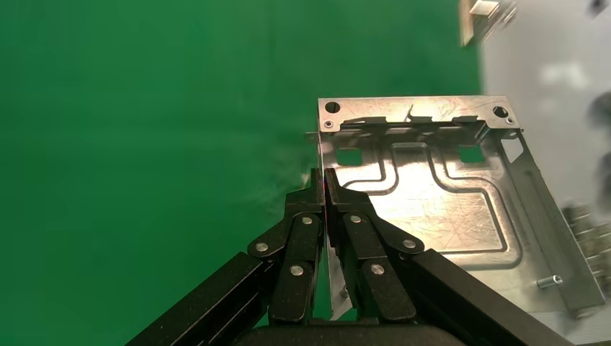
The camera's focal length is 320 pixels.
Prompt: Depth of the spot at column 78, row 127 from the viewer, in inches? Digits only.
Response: 11.5

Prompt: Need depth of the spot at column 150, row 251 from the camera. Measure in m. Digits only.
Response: 0.292

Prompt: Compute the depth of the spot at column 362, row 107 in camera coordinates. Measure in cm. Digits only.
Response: 19.3

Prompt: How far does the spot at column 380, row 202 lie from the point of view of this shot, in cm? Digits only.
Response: 18.4

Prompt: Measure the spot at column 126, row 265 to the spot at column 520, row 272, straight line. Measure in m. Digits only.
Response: 0.307

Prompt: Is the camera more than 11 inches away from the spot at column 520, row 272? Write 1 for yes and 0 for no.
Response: 0

